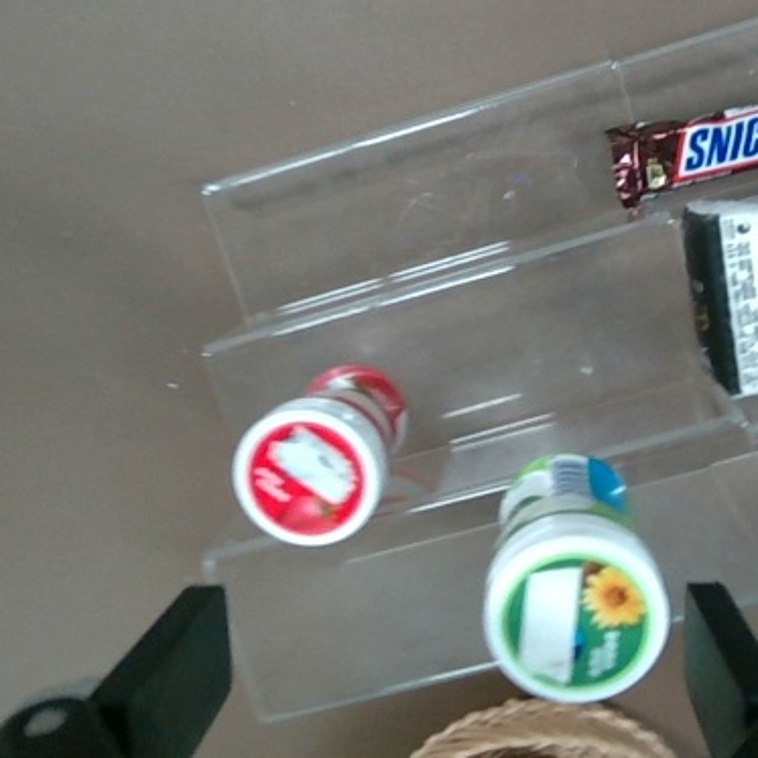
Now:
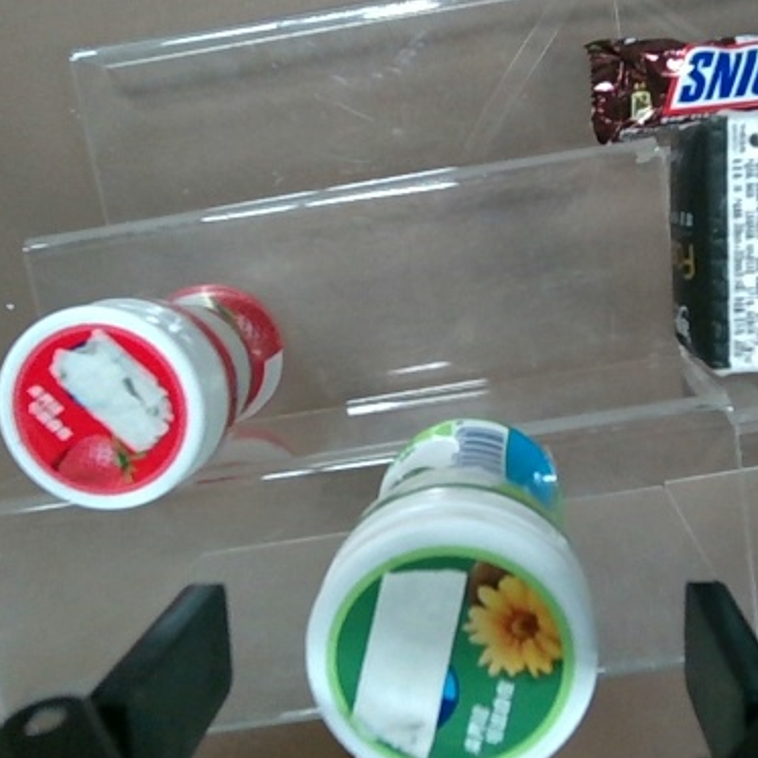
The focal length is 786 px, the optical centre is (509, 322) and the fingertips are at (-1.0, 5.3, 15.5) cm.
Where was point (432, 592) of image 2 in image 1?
[560, 582]
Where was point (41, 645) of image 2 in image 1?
[277, 641]
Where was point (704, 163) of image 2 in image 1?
[706, 248]
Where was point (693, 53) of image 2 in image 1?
[692, 132]
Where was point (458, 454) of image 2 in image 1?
[556, 484]
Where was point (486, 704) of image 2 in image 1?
[601, 646]
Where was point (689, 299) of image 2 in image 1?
[708, 343]
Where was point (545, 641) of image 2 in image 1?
[633, 603]
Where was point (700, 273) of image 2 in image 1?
[712, 326]
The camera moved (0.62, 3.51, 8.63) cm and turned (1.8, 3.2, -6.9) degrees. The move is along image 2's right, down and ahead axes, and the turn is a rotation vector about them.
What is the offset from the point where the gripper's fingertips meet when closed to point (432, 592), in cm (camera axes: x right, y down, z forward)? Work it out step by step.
Same point in image 1: (560, 582)
Lens distortion: small
With the camera's turn undone = (560, 582) rotated by (-1.8, -3.2, 6.9) degrees = (483, 611)
Parallax in x = 483 − 432 = 51 px
Pixels from centre = 483 − 509 = -26 px
Depth = (focal length × move right − pixels from centre × move ahead) ÷ parallax = (786 × 0.62 − (-26) × 8.63) ÷ 51 = (487.32 − (-224.38)) ÷ 51 = 711.7 ÷ 51 = 14.0 cm
Right of the camera = (x − centre x) × depth ÷ focal length = (432 − 509) × 14.0 ÷ 786 = -1.4 cm
Down from the camera = (y − centre y) × depth ÷ focal length = (592 − 322) × 14.0 ÷ 786 = 4.8 cm
Offset = (right, down, depth) − fingertips = (-1.4, 4.8, 14.0) − (-1.0, 5.3, 15.5) = (-0.4, -0.5, -1.5) cm
Would the fingertips close on that exact spot? yes
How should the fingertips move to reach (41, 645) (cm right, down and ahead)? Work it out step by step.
Same point in image 1: (277, 641)
Lens distortion: small
With the camera's turn undone = (277, 641) rotated by (-1.8, -3.2, 6.9) degrees = (185, 643)
Parallax in x = 185 − 41 = 144 px
Pixels from centre = 185 − 509 = -324 px
Depth = (focal length × move right − pixels from centre × move ahead) ÷ parallax = (786 × 0.62 − (-324) × 8.63) ÷ 144 = (487.32 − (-2796.12)) ÷ 144 = 3283.44 ÷ 144 = 22.8 cm
Right of the camera ≈ -13.8 cm
Down from the camera ≈ 9.5 cm
Offset = (right, down, depth) − fingertips = (-13.8, 9.5, 22.8) − (-1.0, 5.3, 15.5) = (-12.8, 4.2, 7.3) cm
Would the fingertips close on that exact spot? no
